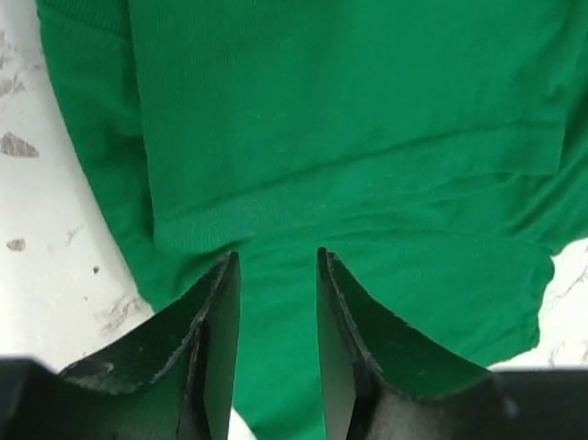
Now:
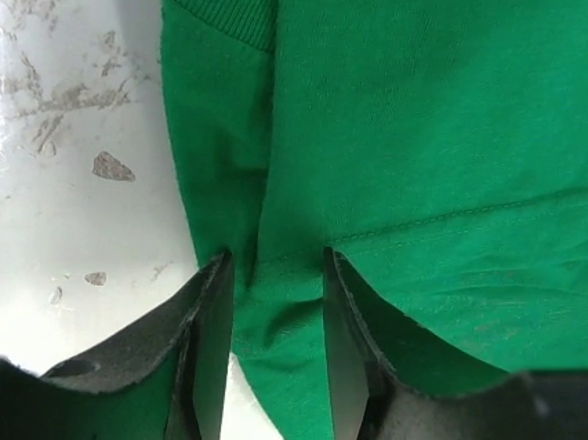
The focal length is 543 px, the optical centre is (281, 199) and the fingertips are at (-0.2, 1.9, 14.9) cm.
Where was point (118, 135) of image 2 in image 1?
[18, 118]
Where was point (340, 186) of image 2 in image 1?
[214, 148]
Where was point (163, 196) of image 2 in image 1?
[66, 168]
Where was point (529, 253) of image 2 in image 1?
[398, 196]
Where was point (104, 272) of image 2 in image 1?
[23, 239]
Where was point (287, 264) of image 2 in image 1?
[182, 221]
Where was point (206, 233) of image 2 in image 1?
[109, 199]
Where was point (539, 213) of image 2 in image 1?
[397, 160]
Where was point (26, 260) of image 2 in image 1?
out of view
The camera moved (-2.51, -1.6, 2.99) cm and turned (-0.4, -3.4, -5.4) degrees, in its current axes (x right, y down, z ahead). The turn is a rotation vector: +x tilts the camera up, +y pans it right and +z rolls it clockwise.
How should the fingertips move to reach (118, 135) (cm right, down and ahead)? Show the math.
Match in image 1: (18, 118)
Lens distortion: small
With the camera's turn undone = (18, 118) rotated by (0.4, 3.4, 5.4) degrees = (65, 94)
Disparity in x = 65 - 118 = -53 px
Pixels from centre = 65 - 281 = -216 px
Depth = (focal length × move right - pixels from centre × move ahead) / disparity = (543 × (-2.51) - (-216) × 2.99) / (-53) = (-1362.93 - (-645.84)) / (-53) = -717.09 / (-53) = 13.5 cm
Right of the camera = (x - centre x) × depth / focal length = (118 - 281) × 13.5 / 543 = -4.1 cm
Down from the camera = (y - centre y) × depth / focal length = (135 - 199) × 13.5 / 543 = -1.6 cm
Offset = (right, down, depth) - fingertips = (-4.1, -1.6, 13.5) - (-0.2, 1.9, 14.9) = (-3.9, -3.5, -1.4) cm
Is that point where the fingertips would close? no
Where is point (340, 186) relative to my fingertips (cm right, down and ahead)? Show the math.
Match in image 1: (214, 148)
Lens distortion: small
With the camera's turn undone = (214, 148) rotated by (0.4, 3.4, 5.4) degrees = (252, 140)
Disparity in x = 252 - 340 = -88 px
Pixels from centre = 252 - 281 = -29 px
Depth = (focal length × move right - pixels from centre × move ahead) / disparity = (543 × (-2.51) - (-29) × 2.99) / (-88) = (-1362.93 - (-86.71)) / (-88) = -1276.22 / (-88) = 14.5 cm
Right of the camera = (x - centre x) × depth / focal length = (340 - 281) × 14.5 / 543 = 1.6 cm
Down from the camera = (y - centre y) × depth / focal length = (186 - 199) × 14.5 / 543 = -0.3 cm
Offset = (right, down, depth) - fingertips = (1.6, -0.3, 14.5) - (-0.2, 1.9, 14.9) = (1.8, -2.2, -0.4) cm
Is that point where the fingertips would close? maybe
